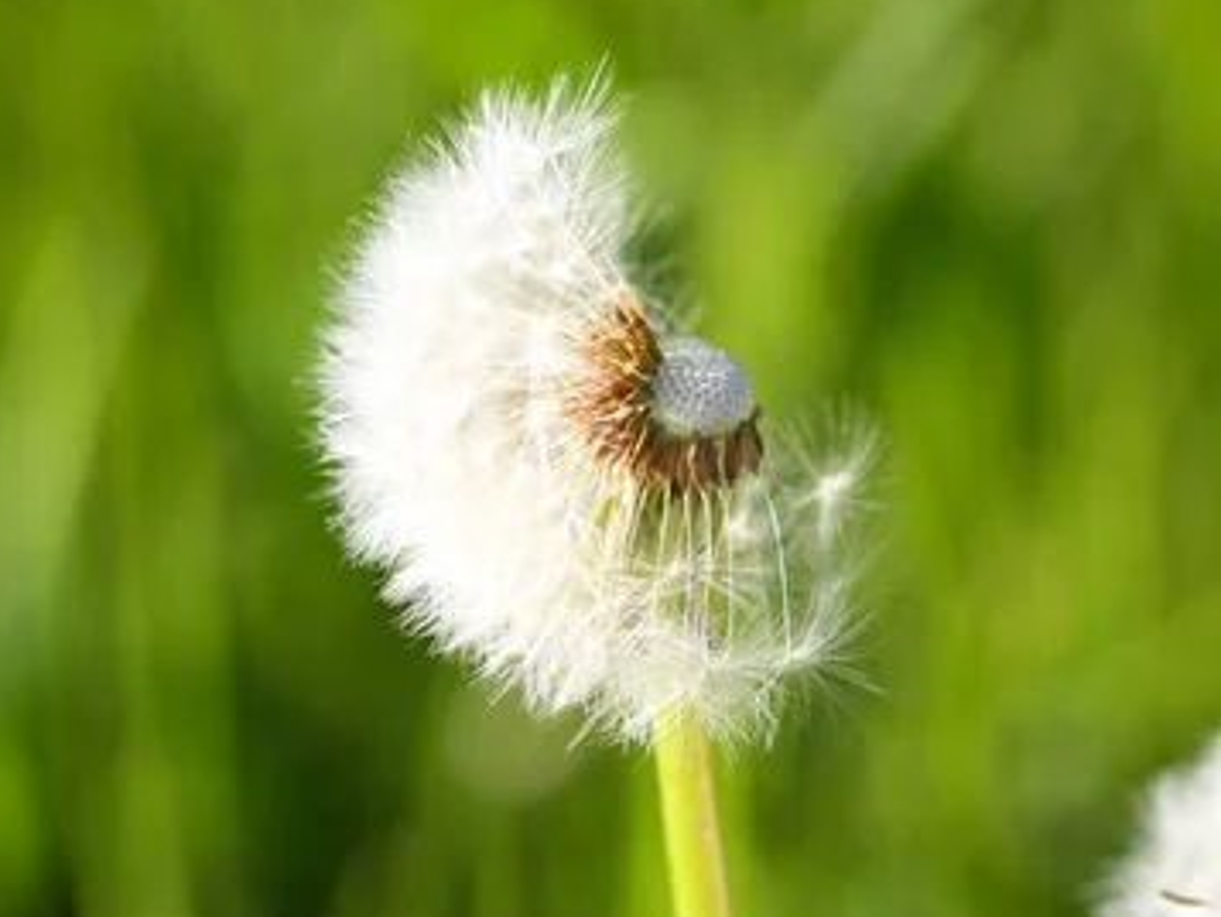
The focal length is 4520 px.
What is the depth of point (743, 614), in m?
0.292
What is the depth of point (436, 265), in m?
0.302
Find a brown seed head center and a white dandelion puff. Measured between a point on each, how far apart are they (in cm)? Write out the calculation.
Brown seed head center: pixel (634, 412), depth ≈ 28.2 cm
White dandelion puff: pixel (569, 443), depth ≈ 28.5 cm
Offset across the image ≈ 0.4 cm
Depth offset = 28.5 - 28.2 = 0.3 cm
Distance = sqrt(offset across the image^2 + depth offset^2) = sqrt(0.4^2 + 0.3^2) = 0.5 cm
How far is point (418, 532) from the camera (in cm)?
29.4
